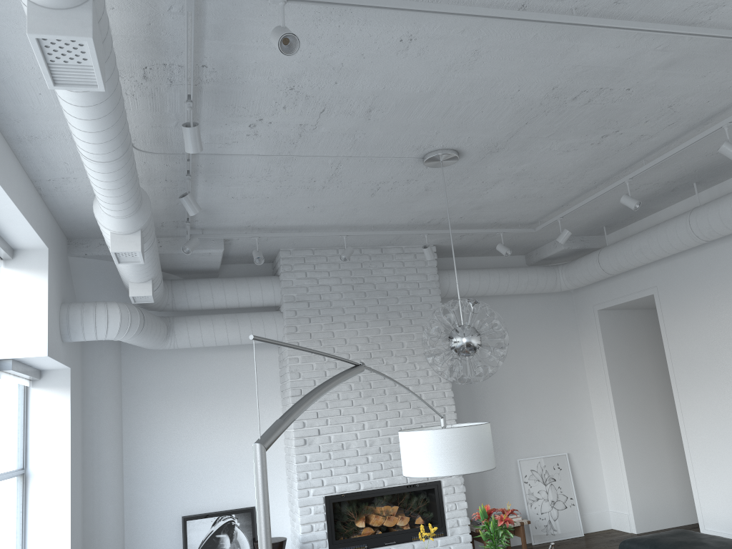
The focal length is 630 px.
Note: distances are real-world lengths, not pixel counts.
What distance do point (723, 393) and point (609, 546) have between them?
6.53 feet

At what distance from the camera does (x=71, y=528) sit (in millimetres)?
5010

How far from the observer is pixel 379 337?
6.34m

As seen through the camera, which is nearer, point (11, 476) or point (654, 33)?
point (654, 33)

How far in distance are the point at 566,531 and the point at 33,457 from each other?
537cm

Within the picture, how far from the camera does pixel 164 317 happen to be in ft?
19.7

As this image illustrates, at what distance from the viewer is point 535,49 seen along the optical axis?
3122 mm

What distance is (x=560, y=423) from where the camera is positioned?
7316mm

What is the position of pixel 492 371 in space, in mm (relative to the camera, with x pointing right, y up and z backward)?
(809, -621, -4065)

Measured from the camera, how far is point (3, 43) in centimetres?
266

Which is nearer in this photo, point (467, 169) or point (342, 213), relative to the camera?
point (467, 169)

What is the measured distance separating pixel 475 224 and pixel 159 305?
10.1 feet

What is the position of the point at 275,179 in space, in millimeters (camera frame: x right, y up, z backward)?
(-638, 669, -4476)

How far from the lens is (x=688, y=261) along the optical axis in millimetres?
5976

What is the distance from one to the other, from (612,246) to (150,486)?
509 centimetres

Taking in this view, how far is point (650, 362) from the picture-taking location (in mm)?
7360

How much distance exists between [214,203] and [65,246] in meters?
1.42

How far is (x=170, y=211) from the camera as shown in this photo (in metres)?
4.92

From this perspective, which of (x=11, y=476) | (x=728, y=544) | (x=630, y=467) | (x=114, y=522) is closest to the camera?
(x=728, y=544)

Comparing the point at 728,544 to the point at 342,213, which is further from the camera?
the point at 342,213

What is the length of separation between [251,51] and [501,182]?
2.66 metres

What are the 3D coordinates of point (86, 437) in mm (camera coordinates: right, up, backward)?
(-2520, -1465, -5709)

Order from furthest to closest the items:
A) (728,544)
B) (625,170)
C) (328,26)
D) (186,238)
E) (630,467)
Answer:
(630,467), (186,238), (625,170), (728,544), (328,26)
